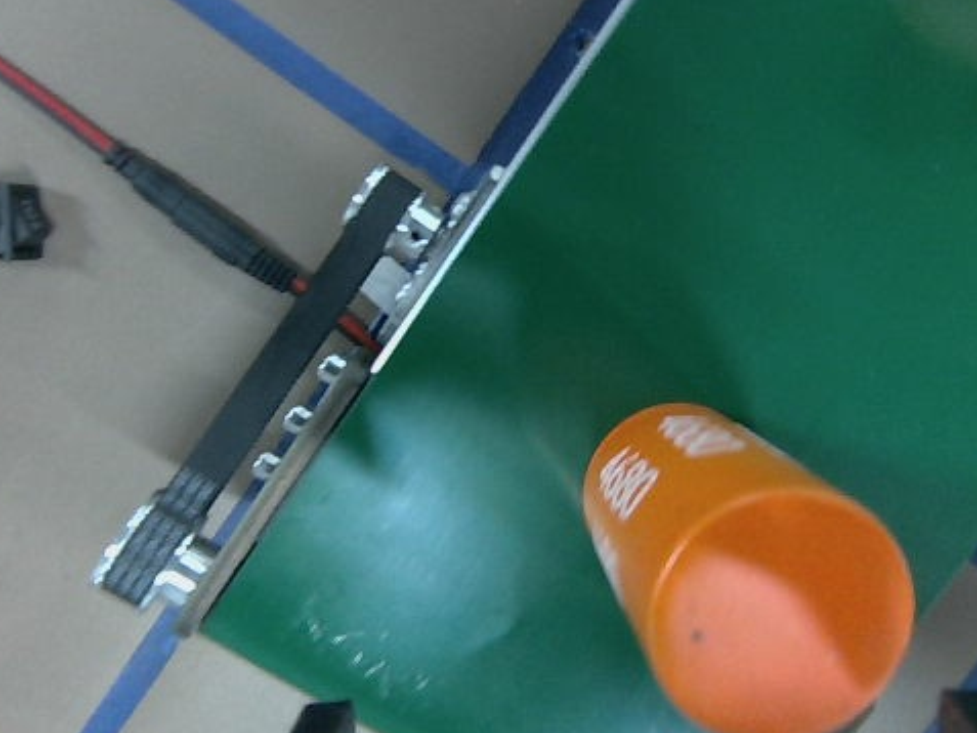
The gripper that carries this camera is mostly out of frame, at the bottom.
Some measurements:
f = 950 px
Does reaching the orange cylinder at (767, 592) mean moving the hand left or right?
right
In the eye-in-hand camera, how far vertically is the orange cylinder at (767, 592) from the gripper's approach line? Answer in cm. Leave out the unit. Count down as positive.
-1.9
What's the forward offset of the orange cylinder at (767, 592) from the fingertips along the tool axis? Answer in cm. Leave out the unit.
0.8
